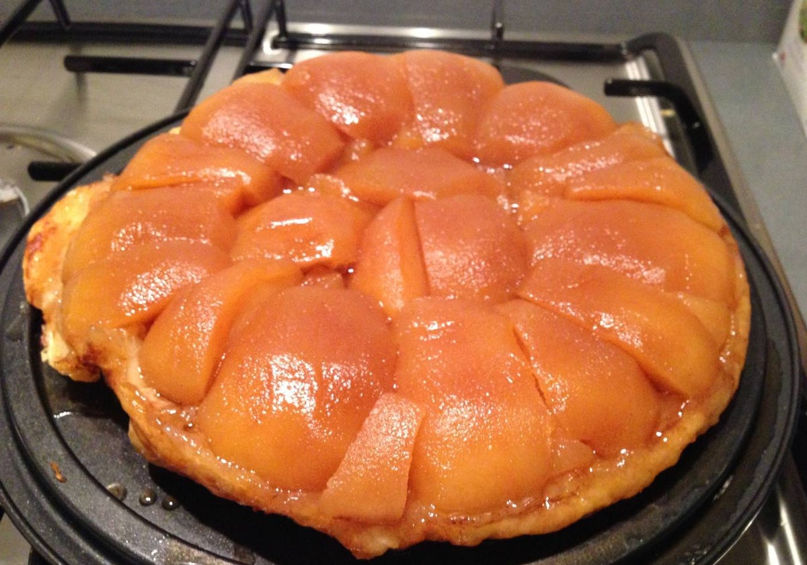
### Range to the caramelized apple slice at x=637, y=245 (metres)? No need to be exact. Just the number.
0.38

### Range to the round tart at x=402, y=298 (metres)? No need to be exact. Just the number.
0.37

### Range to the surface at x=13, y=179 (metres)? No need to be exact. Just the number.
0.54

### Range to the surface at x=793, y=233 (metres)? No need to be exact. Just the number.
0.54

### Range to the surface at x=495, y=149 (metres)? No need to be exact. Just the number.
0.43

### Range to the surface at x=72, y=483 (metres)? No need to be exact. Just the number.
0.36

